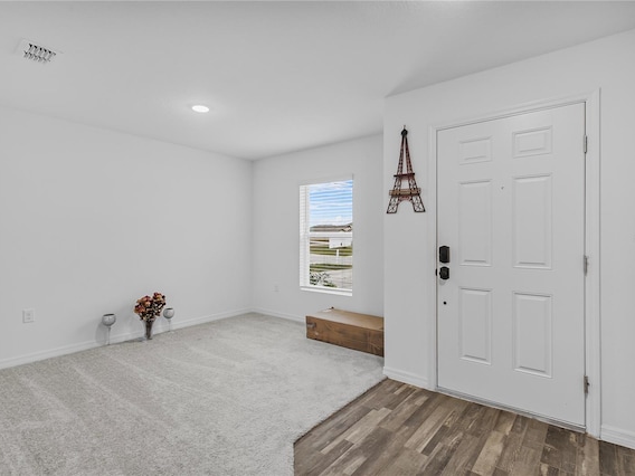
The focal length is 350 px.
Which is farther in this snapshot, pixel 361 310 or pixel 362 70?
pixel 361 310

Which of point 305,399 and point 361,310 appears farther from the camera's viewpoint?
point 361,310

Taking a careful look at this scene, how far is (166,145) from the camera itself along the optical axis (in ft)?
14.5

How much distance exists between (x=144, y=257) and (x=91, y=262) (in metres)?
0.59

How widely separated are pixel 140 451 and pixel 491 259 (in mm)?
2543

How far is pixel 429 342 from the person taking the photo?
2.77 meters

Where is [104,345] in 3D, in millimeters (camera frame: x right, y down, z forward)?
(-2336, 1183, 3799)

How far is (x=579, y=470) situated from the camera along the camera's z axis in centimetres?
181

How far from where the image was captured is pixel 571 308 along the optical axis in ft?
7.26

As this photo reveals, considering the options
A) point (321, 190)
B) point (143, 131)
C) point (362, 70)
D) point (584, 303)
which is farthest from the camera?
point (321, 190)

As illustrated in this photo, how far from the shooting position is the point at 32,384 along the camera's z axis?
281cm

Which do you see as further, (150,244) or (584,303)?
(150,244)

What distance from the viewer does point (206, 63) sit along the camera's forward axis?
7.94ft

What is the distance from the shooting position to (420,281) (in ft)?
9.24

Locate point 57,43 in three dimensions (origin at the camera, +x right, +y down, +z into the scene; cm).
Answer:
(-162, -122, 216)

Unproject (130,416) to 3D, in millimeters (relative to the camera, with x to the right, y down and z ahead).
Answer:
(-1256, 1196, 2324)

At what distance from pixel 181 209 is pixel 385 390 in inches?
134

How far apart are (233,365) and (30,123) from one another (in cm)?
305

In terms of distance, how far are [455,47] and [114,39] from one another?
84.0 inches

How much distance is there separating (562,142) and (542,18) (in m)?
0.75

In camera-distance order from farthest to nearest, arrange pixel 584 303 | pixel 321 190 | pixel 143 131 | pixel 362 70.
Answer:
pixel 321 190
pixel 143 131
pixel 362 70
pixel 584 303

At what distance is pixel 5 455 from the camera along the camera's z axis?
191cm

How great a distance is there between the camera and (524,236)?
7.80 feet
